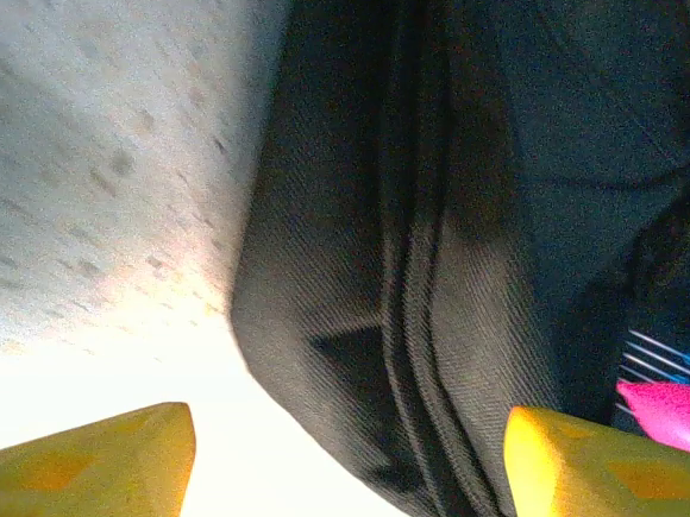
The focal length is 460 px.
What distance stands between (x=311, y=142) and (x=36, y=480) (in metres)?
0.10

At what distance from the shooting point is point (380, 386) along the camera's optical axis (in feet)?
0.45

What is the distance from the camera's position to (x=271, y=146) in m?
0.13

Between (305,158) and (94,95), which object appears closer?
(94,95)

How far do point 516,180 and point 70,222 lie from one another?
11.0cm

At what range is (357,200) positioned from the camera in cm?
13.0

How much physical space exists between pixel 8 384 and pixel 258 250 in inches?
2.83

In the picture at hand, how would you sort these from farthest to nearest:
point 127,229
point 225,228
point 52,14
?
point 225,228 > point 127,229 > point 52,14

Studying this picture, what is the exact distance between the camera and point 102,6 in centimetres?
9.7

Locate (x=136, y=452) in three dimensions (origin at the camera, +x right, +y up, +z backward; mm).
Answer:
(-32, -30, -71)

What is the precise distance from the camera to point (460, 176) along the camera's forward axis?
123mm

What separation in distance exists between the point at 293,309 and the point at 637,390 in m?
0.54

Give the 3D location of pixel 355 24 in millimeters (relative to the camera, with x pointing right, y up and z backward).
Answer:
(3, 65, -127)

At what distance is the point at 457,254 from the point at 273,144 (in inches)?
2.34

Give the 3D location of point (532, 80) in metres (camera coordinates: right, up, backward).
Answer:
(0.066, 0.063, -0.163)

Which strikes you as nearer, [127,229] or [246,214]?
[127,229]

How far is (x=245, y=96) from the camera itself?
12.8 centimetres

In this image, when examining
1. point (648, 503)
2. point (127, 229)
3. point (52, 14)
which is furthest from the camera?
point (127, 229)

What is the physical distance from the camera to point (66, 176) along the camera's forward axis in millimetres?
105

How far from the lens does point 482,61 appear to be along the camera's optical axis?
0.393ft

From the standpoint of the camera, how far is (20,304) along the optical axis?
0.360ft

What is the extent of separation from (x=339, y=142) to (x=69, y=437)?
0.09 meters

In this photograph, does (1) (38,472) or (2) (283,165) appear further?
(2) (283,165)
